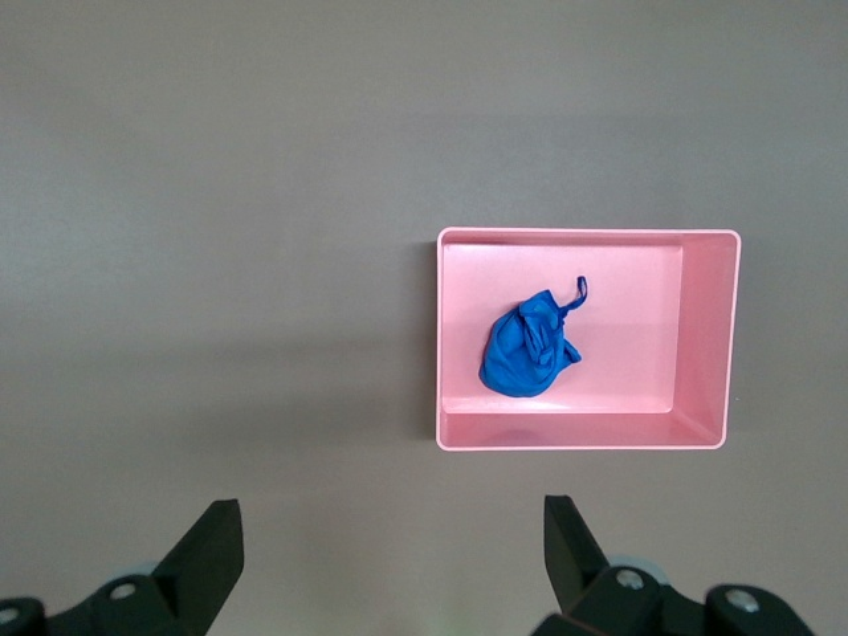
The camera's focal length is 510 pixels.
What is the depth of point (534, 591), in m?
0.69
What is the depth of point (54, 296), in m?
0.63
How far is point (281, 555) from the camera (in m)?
0.68
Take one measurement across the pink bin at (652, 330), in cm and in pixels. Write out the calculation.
Physical span ≈ 33.4 cm
Opposite edges: (437, 339), (732, 339)
Span in the image = 732 - 437 = 295 px
